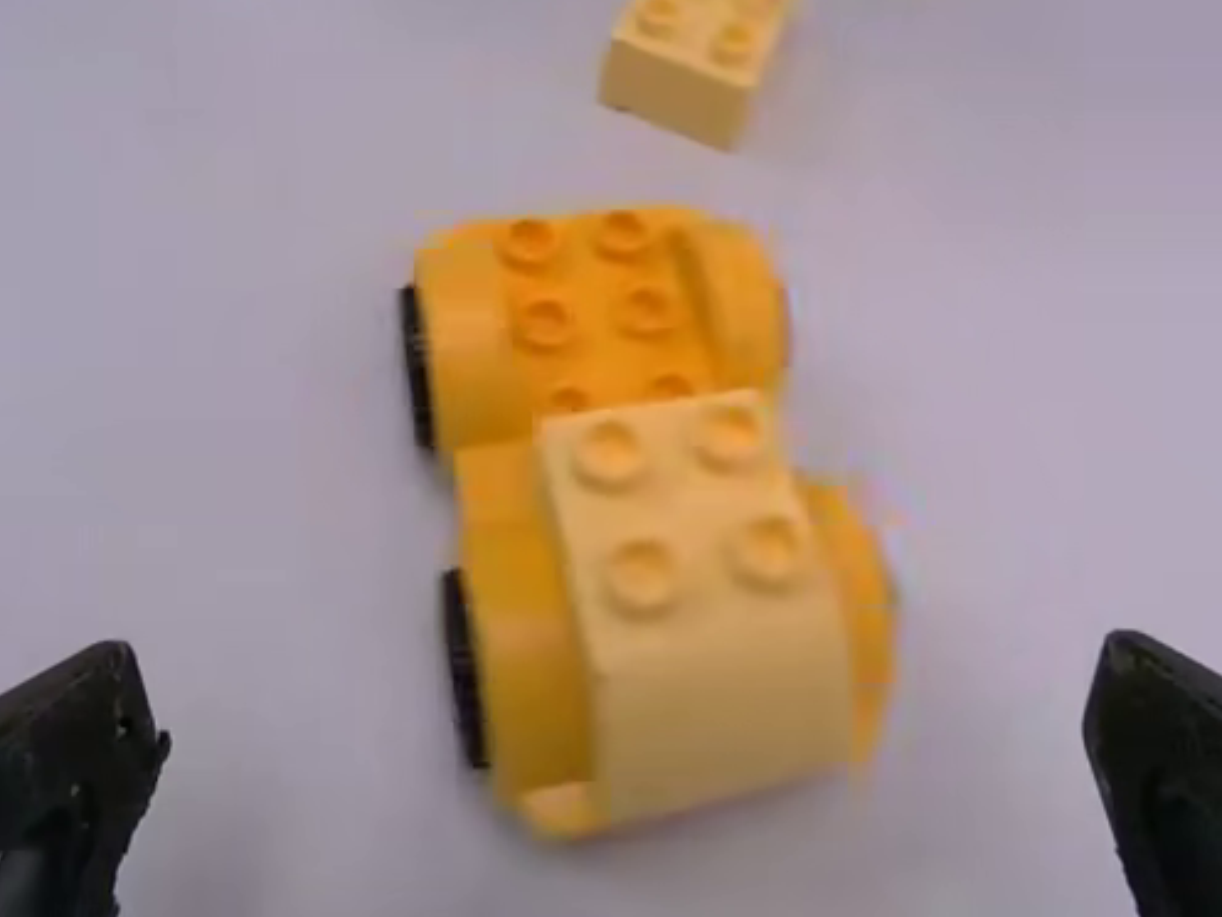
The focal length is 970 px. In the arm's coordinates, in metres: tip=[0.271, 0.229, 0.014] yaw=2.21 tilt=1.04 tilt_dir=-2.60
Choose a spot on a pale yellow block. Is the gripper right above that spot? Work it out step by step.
Pale yellow block: pixel (698, 600)
Spot straight below the gripper: (595, 732)
Error right in the image ≈ 0.011 m
Error up in the image ≈ 0.014 m
Image right, in the arm's axes = (cos(yaw), sin(yaw)) = (cos(2.21), sin(2.21)) = (-0.597, 0.803)
Image up, in the arm's axes = (-sin(yaw), cos(yaw)) = (-0.803, -0.597)
Move = error right * image right + error up * image up = 0.011 * (-0.597, 0.803) + 0.014 * (-0.803, -0.597) = (-0.018, 0.000) m
New position = tip + move = (0.271, 0.229) + (-0.018, 0.000) = (0.253, 0.229) m
Length of the move = sqrt((-0.018)^2 + 0.000^2) = 0.018 m
Lined up (within 0.02 m)? 0.018 < 0.02, so yes
